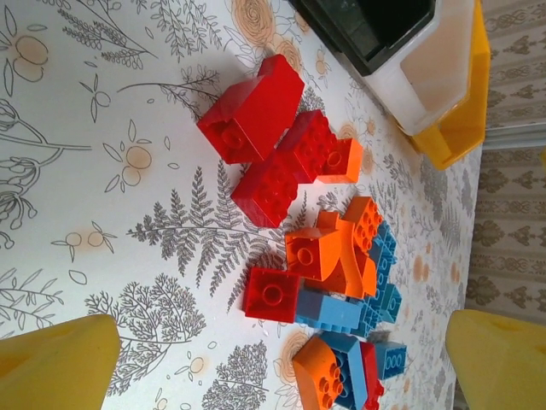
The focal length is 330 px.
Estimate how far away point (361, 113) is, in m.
0.339
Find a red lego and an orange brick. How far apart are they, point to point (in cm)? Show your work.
Red lego: pixel (271, 290), depth ≈ 21.8 cm
Orange brick: pixel (316, 366), depth ≈ 25.9 cm
Offset in the image plane ≈ 7.8 cm
Depth offset = 25.9 - 21.8 = 4.1 cm
Total distance = √(offset in the image plane² + depth offset²) = √(7.8² + 4.1²) = 8.8 cm
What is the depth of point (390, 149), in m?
0.399
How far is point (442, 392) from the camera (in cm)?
60.8
